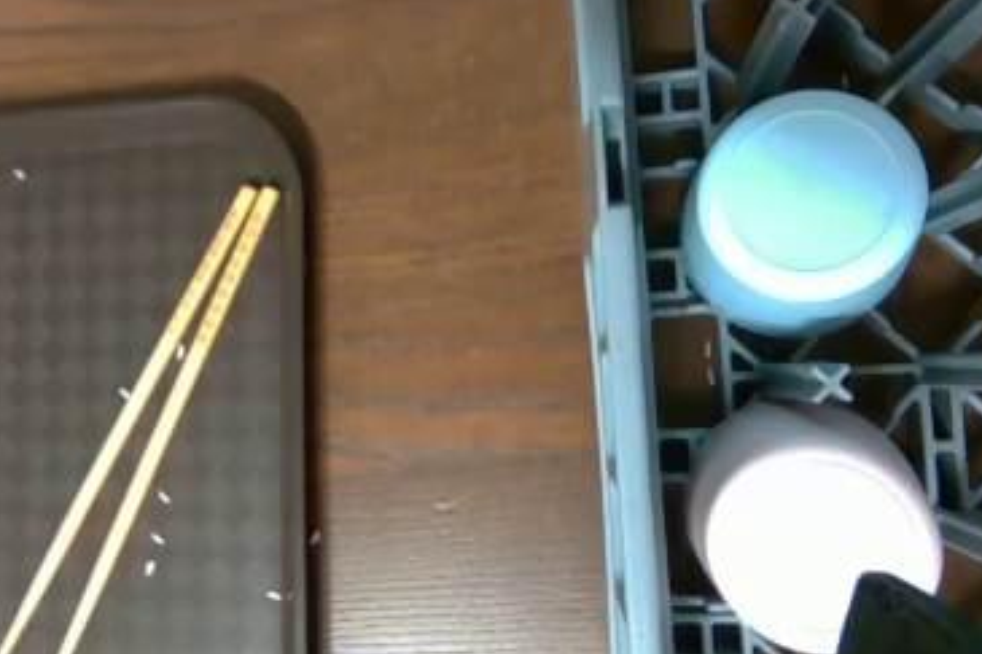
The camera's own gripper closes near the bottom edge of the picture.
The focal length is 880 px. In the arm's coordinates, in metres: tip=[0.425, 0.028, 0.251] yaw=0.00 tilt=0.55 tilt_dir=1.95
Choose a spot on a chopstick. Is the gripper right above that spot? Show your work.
Chopstick: pixel (267, 195)
Spot straight below the gripper: (550, 466)
Gap right in the image ≈ -0.117 m
Gap up in the image ≈ 0.113 m
Image right, in the arm's axes = (cos(yaw), sin(yaw)) = (cos(0.00), sin(0.00)) = (1.000, 0.000)
Image up, in the arm's axes = (-sin(yaw), cos(yaw)) = (0.000, 1.000)
Move = gap right × image right + gap up × image up = -0.117 × (1.000, 0.000) + 0.113 × (0.000, 1.000) = (-0.117, 0.113) m
New position = tip + move = (0.425, 0.028) + (-0.117, 0.113) = (0.308, 0.141) m
Distance to move = √((-0.117)² + 0.113²) = 0.163 m
Lined up (within 0.02 m)? 0.163 ≥ 0.02, so no
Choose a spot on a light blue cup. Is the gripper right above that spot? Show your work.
Light blue cup: pixel (805, 205)
Spot straight below the gripper: (550, 466)
Gap right in the image ≈ 0.074 m
Gap up in the image ≈ 0.077 m
Image right, in the arm's axes = (cos(yaw), sin(yaw)) = (cos(0.00), sin(0.00)) = (1.000, 0.000)
Image up, in the arm's axes = (-sin(yaw), cos(yaw)) = (0.000, 1.000)
Move = gap right × image right + gap up × image up = 0.074 × (1.000, 0.000) + 0.077 × (0.000, 1.000) = (0.074, 0.077) m
New position = tip + move = (0.425, 0.028) + (0.074, 0.077) = (0.499, 0.105) m
Distance to move = √(0.074² + 0.077²) = 0.107 m
Lined up (within 0.02 m)? 0.107 ≥ 0.02, so no
